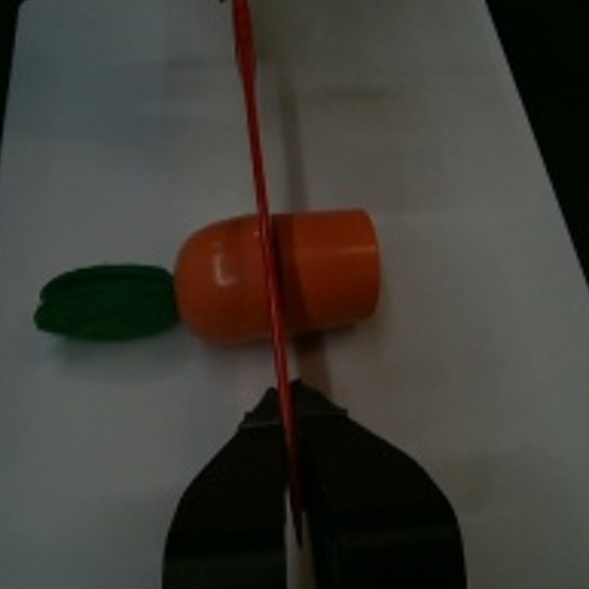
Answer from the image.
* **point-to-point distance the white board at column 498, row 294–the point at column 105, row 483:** 19 cm
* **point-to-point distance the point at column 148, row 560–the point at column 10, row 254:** 13 cm
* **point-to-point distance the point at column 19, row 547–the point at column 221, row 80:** 21 cm
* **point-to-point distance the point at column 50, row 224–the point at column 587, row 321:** 26 cm
